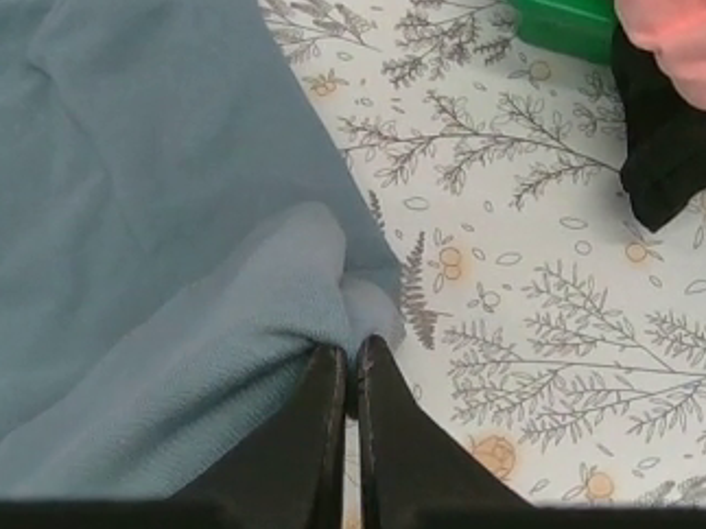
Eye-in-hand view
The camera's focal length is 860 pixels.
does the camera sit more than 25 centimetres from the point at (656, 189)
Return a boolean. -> True
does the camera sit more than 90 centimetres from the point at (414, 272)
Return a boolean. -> False
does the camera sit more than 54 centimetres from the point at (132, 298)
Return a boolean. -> False
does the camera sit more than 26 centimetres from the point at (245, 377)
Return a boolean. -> False
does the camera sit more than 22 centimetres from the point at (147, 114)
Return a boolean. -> True
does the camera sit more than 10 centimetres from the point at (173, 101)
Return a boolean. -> True
